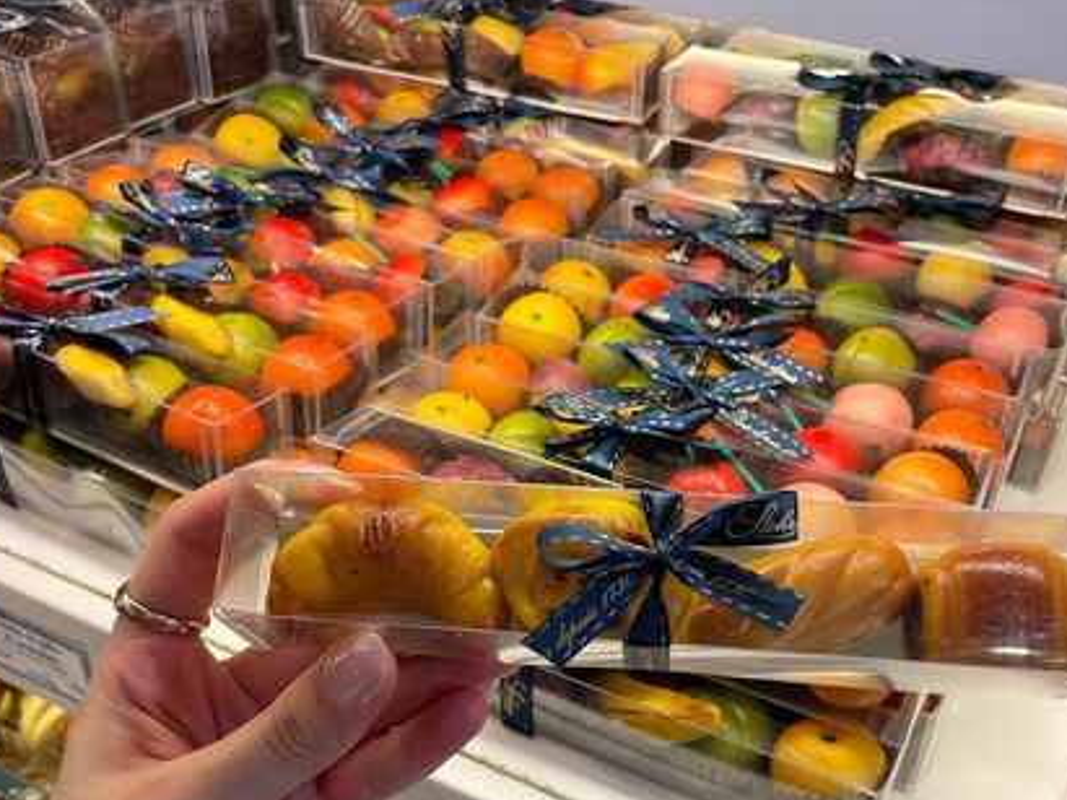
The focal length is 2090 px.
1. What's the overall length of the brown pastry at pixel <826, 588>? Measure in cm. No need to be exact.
5 cm
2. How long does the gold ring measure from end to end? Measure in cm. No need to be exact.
2 cm
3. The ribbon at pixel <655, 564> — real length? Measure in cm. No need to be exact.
6 cm
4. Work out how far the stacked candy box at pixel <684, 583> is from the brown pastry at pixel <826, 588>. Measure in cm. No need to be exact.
3 cm
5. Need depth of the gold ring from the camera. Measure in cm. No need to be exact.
47 cm
